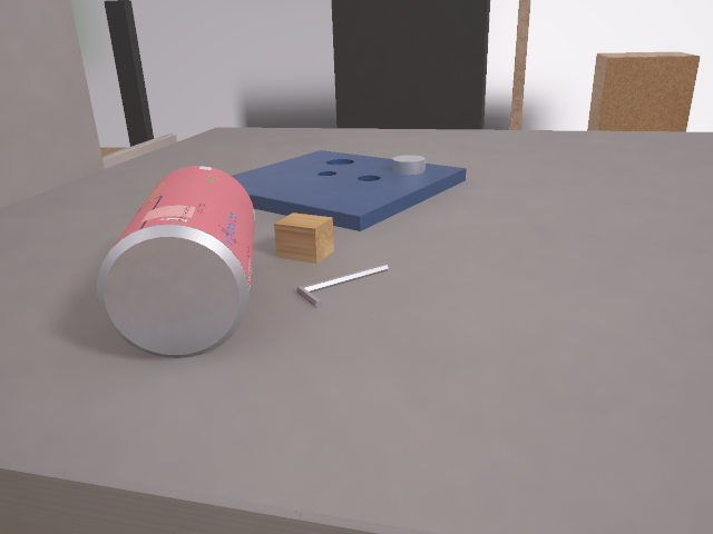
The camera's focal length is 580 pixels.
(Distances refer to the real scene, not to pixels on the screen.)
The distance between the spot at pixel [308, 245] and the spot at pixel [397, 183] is 0.163 metres.
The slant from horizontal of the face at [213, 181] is 24 deg.
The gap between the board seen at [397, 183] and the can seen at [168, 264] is 0.085 metres.
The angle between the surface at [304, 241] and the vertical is 0 deg.
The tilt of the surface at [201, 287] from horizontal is 90 deg.
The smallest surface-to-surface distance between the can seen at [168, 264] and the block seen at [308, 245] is 0.014 metres.
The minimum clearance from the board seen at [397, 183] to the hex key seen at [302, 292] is 0.074 metres.
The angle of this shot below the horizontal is 23 deg.
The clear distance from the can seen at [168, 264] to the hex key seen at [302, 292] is 0.030 metres.
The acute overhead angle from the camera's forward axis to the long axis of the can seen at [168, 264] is 7 deg.
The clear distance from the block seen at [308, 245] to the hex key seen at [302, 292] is 0.033 metres.
